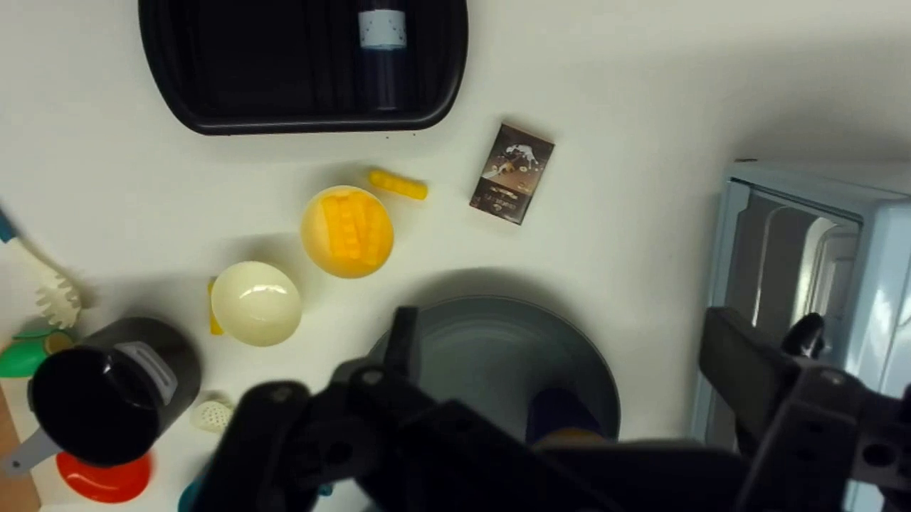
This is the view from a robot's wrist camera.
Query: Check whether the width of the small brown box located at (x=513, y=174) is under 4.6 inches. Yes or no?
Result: Yes.
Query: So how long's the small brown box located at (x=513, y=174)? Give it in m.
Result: Approximately 0.074 meters.
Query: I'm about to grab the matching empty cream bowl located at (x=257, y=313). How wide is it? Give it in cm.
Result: Approximately 8.3 centimeters.
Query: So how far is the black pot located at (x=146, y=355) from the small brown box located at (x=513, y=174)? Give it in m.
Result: Approximately 0.341 meters.
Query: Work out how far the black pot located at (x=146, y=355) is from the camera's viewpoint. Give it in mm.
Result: The camera is 436 millimeters from the black pot located at (x=146, y=355).
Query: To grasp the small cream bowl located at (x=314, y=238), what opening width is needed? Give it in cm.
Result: Best guess: 7.8 centimeters.
